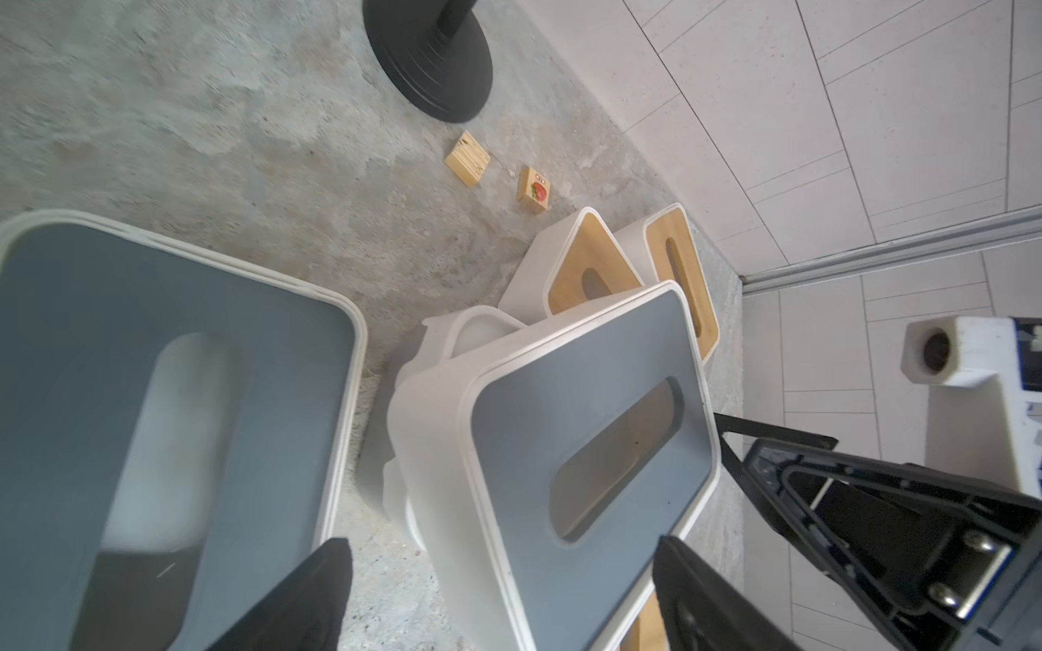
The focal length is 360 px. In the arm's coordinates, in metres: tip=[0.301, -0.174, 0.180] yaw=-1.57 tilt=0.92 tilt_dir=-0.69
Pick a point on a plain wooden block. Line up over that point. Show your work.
Plain wooden block: pixel (468, 159)
Spot straight below the gripper: (436, 519)
Error right in the image: about 0.081 m
Error up in the image: about 0.228 m
Image right, in the arm's axes = (cos(yaw), sin(yaw)) = (cos(-1.57), sin(-1.57)) = (0.001, -1.000)
Image up, in the arm's axes = (-sin(yaw), cos(yaw)) = (1.000, 0.001)
Move = error right * image right + error up * image up = 0.081 * (0.001, -1.000) + 0.228 * (1.000, 0.001) = (0.228, -0.081) m
New position = tip + move = (0.301, -0.174) + (0.228, -0.081) = (0.529, -0.255) m
Length of the move = sqrt(0.228^2 + (-0.081)^2) = 0.242 m
Lined up already (within 0.02 m)? 0.242 >= 0.02, so no
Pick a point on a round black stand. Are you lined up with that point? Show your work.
Round black stand: pixel (429, 44)
Spot straight below the gripper: (436, 519)
Error right in the image: about 0.040 m
Error up in the image: about 0.302 m
Image right, in the arm's axes = (cos(yaw), sin(yaw)) = (cos(-1.57), sin(-1.57)) = (0.001, -1.000)
Image up, in the arm's axes = (-sin(yaw), cos(yaw)) = (1.000, 0.001)
Move = error right * image right + error up * image up = 0.040 * (0.001, -1.000) + 0.302 * (1.000, 0.001) = (0.302, -0.040) m
New position = tip + move = (0.301, -0.174) + (0.302, -0.040) = (0.603, -0.214) m
Length of the move = sqrt(0.302^2 + (-0.040)^2) = 0.305 m
Lined up (within 0.02 m)? 0.305 >= 0.02, so no
